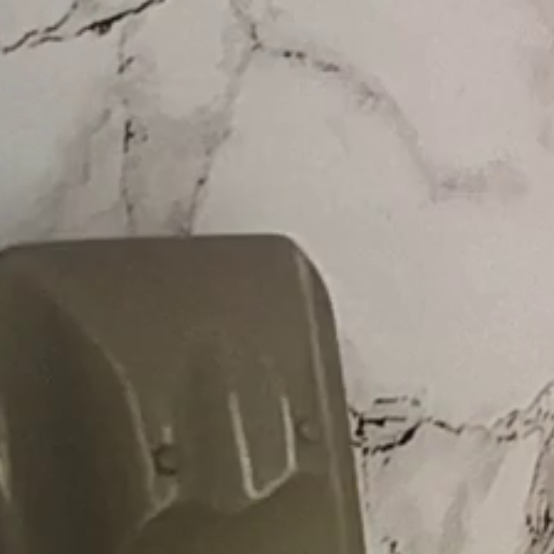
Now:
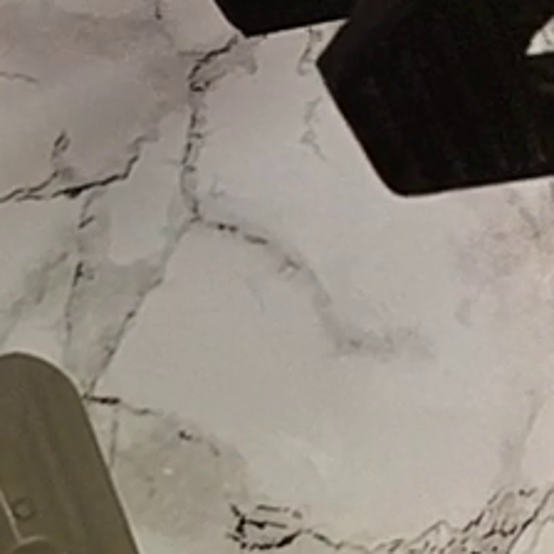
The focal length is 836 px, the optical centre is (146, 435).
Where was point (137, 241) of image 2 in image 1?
[192, 82]
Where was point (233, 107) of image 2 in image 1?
out of view
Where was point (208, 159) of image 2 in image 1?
out of view
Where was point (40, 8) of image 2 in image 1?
out of view
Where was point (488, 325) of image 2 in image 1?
out of view
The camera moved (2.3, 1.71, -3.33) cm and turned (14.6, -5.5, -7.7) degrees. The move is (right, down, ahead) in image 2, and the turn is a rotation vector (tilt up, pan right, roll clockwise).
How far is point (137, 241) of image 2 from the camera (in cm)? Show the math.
Same point in image 1: (192, 82)
Lens distortion: too large to triangulate
Estimated depth ~ 14.7 cm
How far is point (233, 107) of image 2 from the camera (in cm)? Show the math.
Same point in image 1: out of view, so can't triangulate
Estimated depth ~ 15.9 cm
